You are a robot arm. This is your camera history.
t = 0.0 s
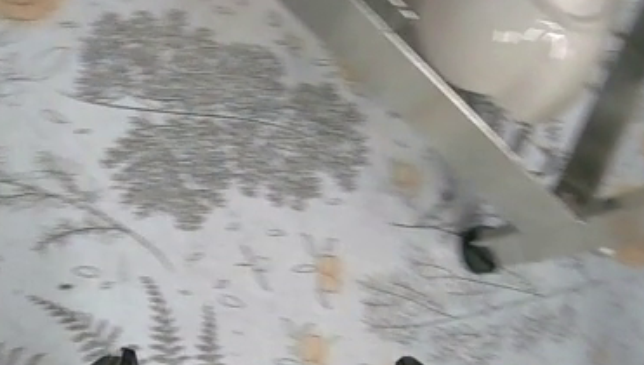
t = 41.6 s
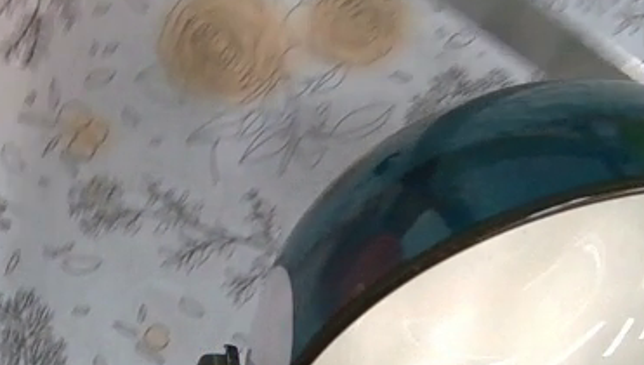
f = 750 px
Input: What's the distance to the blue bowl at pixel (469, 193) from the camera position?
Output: roughly 102mm
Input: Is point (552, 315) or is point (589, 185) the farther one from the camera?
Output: point (552, 315)
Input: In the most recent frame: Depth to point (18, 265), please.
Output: roughly 221mm
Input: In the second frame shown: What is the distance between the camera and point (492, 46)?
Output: roughly 244mm
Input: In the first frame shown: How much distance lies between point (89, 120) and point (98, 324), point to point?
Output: roughly 78mm
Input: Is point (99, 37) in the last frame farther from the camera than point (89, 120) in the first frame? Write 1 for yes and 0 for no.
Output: 0
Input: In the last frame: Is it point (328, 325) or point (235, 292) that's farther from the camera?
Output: point (235, 292)
